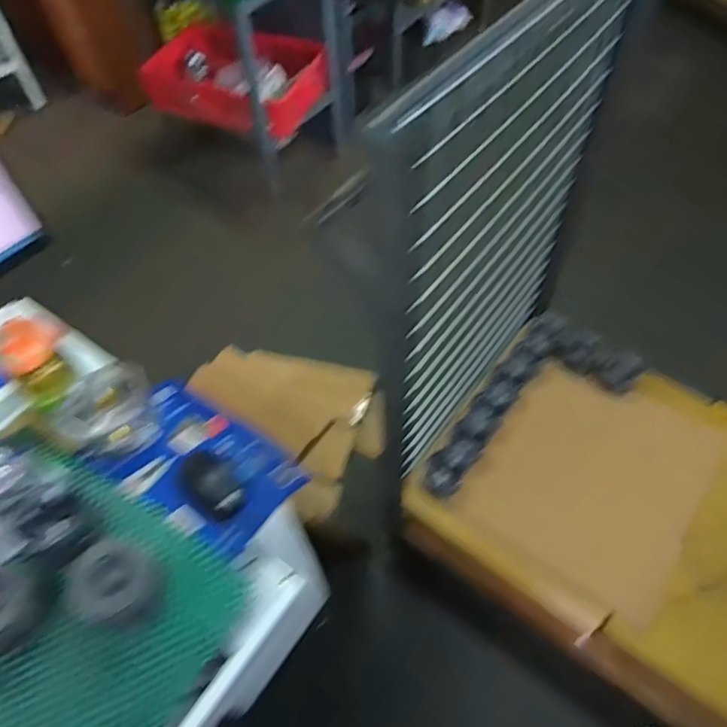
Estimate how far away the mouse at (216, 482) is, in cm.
77.4
